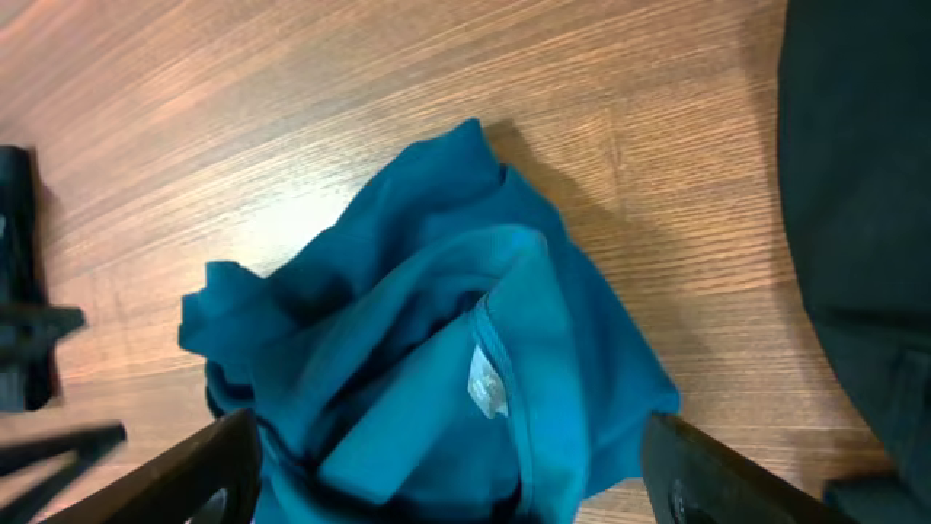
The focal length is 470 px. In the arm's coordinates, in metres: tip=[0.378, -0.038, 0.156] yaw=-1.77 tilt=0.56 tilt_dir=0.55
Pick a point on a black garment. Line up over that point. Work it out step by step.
Black garment: at (854, 67)
Going straight down, the gripper lands at: (564, 339)
Error right in the picture: about 0.104 m
Error up in the picture: about 0.107 m
Picture right, in the arm's axes = (cos(yaw), sin(yaw)) = (cos(-1.77), sin(-1.77)) = (-0.198, -0.980)
Picture up, in the arm's axes = (-sin(yaw), cos(yaw)) = (0.980, -0.198)
Move = error right * picture right + error up * picture up = 0.104 * (-0.198, -0.980) + 0.107 * (0.980, -0.198) = (0.084, -0.123) m
Target = tip + move = (0.378, -0.038) + (0.084, -0.123) = (0.462, -0.161) m
Length of the move = sqrt(0.084^2 + (-0.123)^2) = 0.149 m
Lined up to begin with (within 0.02 m)? 0.149 >= 0.02, so no
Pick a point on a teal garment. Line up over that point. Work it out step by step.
Teal garment: at (396, 444)
Going straight down, the gripper lands at: (564, 339)
Error right in the picture: about -0.072 m
Error up in the picture: about -0.051 m
Picture right, in the arm's axes = (cos(yaw), sin(yaw)) = (cos(-1.77), sin(-1.77)) = (-0.198, -0.980)
Picture up, in the arm's axes = (-sin(yaw), cos(yaw)) = (0.980, -0.198)
Move = error right * picture right + error up * picture up = -0.072 * (-0.198, -0.980) + (-0.051) * (0.980, -0.198) = (-0.036, 0.081) m
Target = tip + move = (0.378, -0.038) + (-0.036, 0.081) = (0.342, 0.043) m
Length of the move = sqrt((-0.036)^2 + 0.081^2) = 0.089 m
Lined up to begin with (within 0.02 m)? 0.089 >= 0.02, so no
